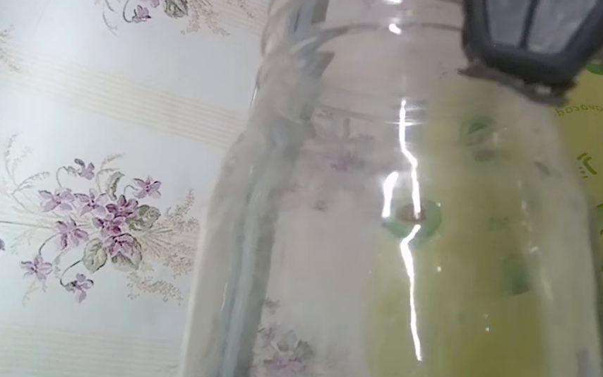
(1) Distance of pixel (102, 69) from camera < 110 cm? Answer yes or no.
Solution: Yes
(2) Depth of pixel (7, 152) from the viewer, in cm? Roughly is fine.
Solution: 48 cm
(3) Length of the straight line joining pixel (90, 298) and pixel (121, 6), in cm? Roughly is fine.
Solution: 26 cm
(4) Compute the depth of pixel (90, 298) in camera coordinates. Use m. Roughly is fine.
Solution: 0.49 m
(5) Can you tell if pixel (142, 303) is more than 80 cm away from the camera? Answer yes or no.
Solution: No
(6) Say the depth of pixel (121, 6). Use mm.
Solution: 497 mm
